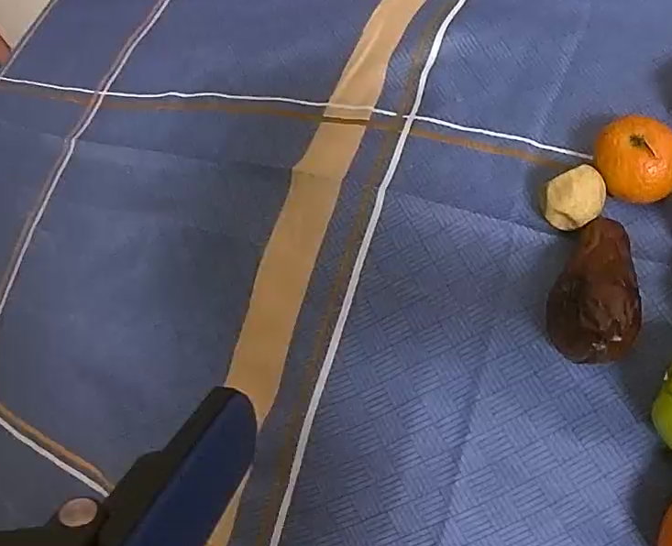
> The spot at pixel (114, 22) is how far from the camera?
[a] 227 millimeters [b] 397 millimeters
[b] 397 millimeters
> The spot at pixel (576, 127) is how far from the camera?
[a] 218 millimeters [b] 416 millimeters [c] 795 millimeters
[a] 218 millimeters
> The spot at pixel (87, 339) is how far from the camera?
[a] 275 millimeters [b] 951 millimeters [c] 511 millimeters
[a] 275 millimeters
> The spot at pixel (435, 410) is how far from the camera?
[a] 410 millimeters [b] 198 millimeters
[b] 198 millimeters
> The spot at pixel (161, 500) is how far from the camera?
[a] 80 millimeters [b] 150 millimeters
[a] 80 millimeters
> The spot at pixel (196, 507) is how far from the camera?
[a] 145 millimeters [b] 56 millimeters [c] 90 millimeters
[c] 90 millimeters
